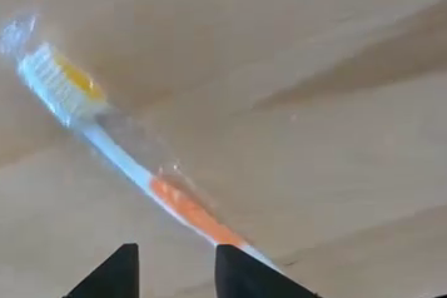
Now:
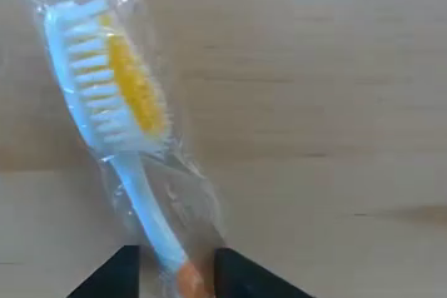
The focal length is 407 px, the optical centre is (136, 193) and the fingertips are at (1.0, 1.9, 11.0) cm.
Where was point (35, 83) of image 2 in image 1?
[27, 103]
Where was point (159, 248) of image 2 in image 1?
[131, 173]
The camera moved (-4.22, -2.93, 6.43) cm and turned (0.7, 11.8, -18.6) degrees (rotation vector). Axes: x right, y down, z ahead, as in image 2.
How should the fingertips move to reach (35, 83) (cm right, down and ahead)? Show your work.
Match in image 1: (27, 103)
Lens distortion: small
Corrected for the turn = (27, 103) rotated by (-0.7, -11.8, 18.6) degrees = (-30, 56)
Shift in x = -30 - 35 = -65 px
Pixels from centre = -30 - 136 = -166 px
Depth = (focal length × move right - pixels from centre × move ahead) / shift = (407 × (-4.22) - (-166) × 6.43) / (-65) = (-1717.54 - (-1067.38)) / (-65) = -650.16 / (-65) = 10.0 cm
Right of the camera = (x - centre x) × depth / focal length = (35 - 136) × 10.0 / 407 = -2.5 cm
Down from the camera = (y - centre y) × depth / focal length = (83 - 193) × 10.0 / 407 = -2.7 cm
From the fingertips = (right, down, depth) - fingertips = (-2.5, -2.7, 10.0) - (1.0, 1.9, 11.0) = (-3.5, -4.6, -1.0) cm
Is that point where the fingertips would close? no
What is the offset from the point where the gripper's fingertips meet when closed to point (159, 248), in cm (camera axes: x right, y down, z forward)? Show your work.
Match in image 1: (131, 173)
Lens distortion: small
Corrected for the turn = (131, 173) rotated by (-0.7, -11.8, 18.6) degrees = (53, 163)
Shift in x = 53 - 159 = -106 px
Pixels from centre = 53 - 136 = -83 px
Depth = (focal length × move right - pixels from centre × move ahead) / shift = (407 × (-4.22) - (-83) × 6.43) / (-106) = (-1717.54 - (-533.69)) / (-106) = -1183.85 / (-106) = 11.2 cm
Right of the camera = (x - centre x) × depth / focal length = (159 - 136) × 11.2 / 407 = 0.6 cm
Down from the camera = (y - centre y) × depth / focal length = (248 - 193) × 11.2 / 407 = 1.5 cm
From the fingertips = (right, down, depth) - fingertips = (0.6, 1.5, 11.2) - (1.0, 1.9, 11.0) = (-0.4, -0.4, 0.2) cm
Is that point where the fingertips would close? yes
